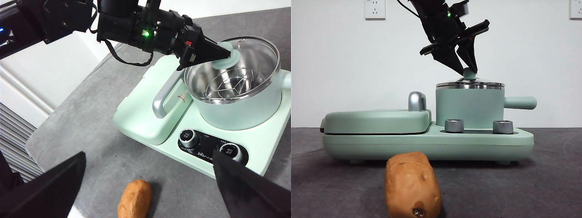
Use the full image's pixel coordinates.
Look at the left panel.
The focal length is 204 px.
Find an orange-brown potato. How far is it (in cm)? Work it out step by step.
Pixel: (135, 198)
Endpoints: (120, 198), (152, 198)
Size in the image = 152 - 120 = 32 px
Real size ≈ 6.4 cm
Distance = focal length · real size / size in the image = 204 · 6.4 / 32 = 40.8 cm
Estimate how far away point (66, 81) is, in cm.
156.2
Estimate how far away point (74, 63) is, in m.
1.573
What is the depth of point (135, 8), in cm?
28.7
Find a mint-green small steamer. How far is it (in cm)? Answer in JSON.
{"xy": [241, 106], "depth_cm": 32.5}
